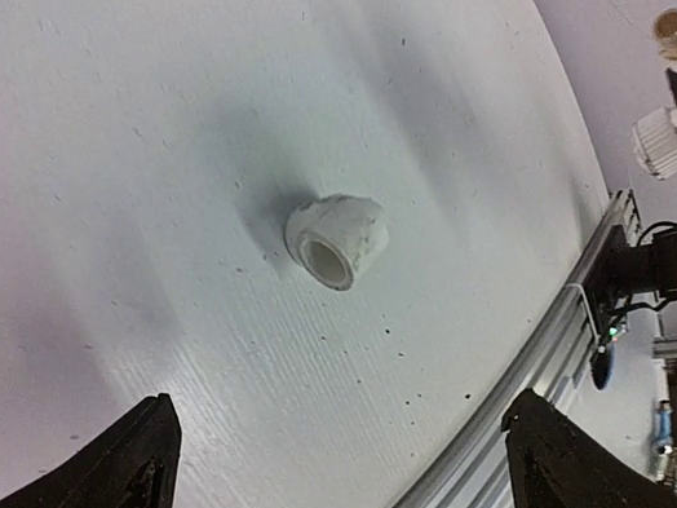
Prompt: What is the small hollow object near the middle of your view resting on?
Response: A pale, flat surface

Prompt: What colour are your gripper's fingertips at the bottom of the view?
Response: They are black.

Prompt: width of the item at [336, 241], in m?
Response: approx. 0.041 m

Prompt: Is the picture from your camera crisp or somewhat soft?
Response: The picture is somewhat soft and lacks fine detail.

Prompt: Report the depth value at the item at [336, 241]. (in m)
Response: approx. 0.187 m

